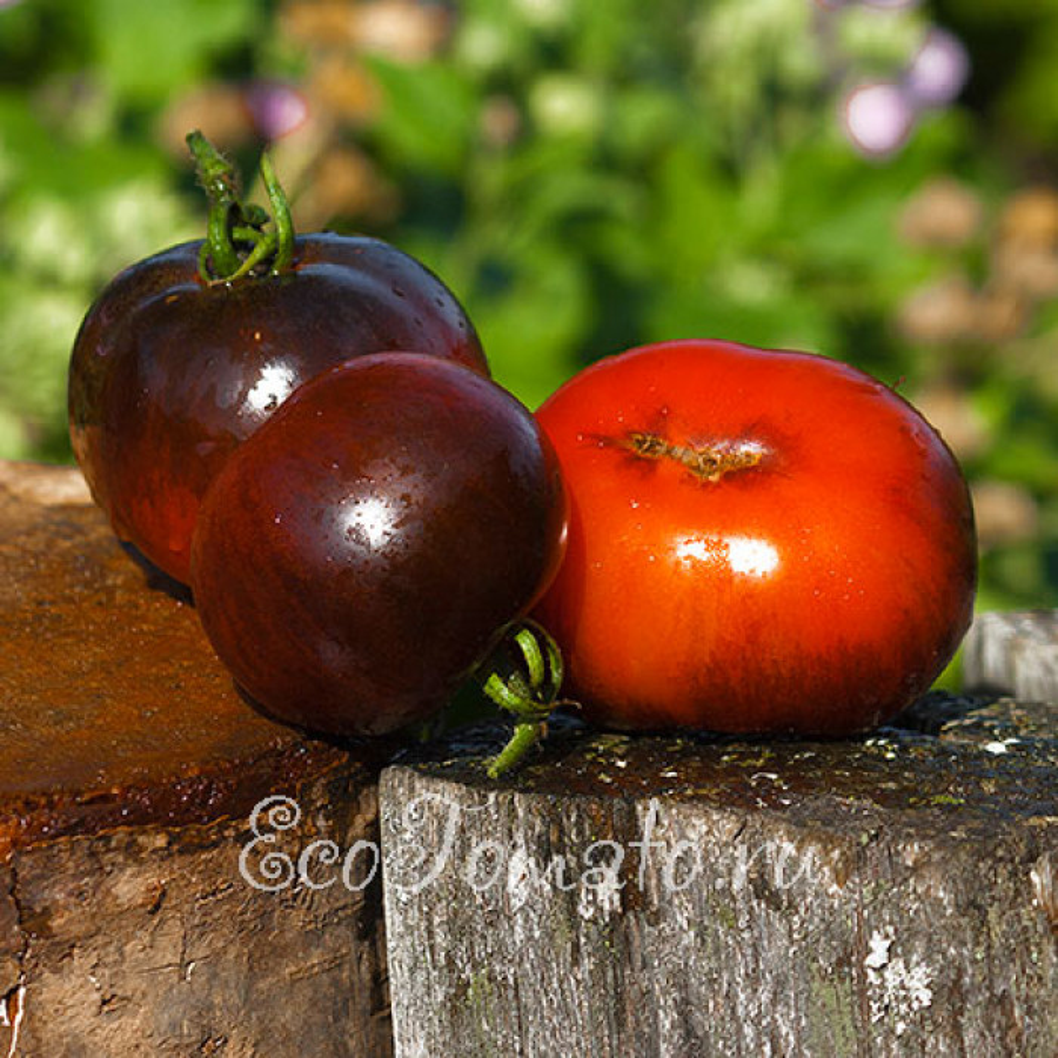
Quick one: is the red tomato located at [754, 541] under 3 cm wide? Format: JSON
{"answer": false}

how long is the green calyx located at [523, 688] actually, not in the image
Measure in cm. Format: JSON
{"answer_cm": 2.4}

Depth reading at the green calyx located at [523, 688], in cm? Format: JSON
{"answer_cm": 41.9}

